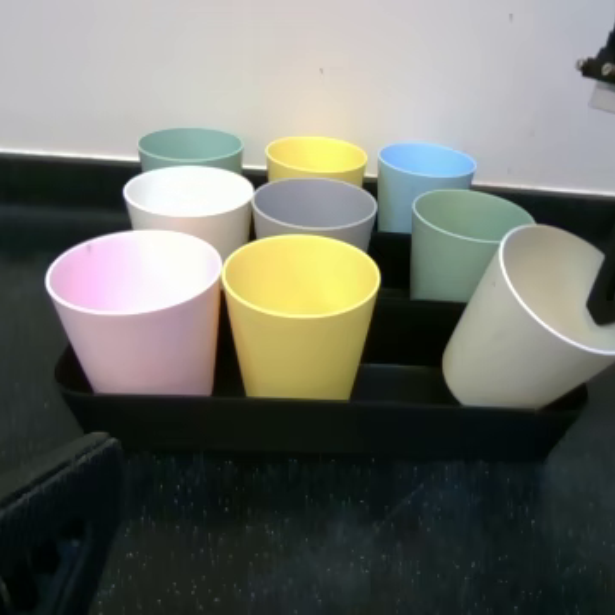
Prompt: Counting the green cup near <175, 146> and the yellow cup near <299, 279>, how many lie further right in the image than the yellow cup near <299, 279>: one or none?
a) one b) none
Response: b)

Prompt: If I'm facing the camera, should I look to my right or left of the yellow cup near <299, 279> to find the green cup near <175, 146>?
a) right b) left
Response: a)

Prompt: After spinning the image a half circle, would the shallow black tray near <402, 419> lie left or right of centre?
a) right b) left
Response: b)

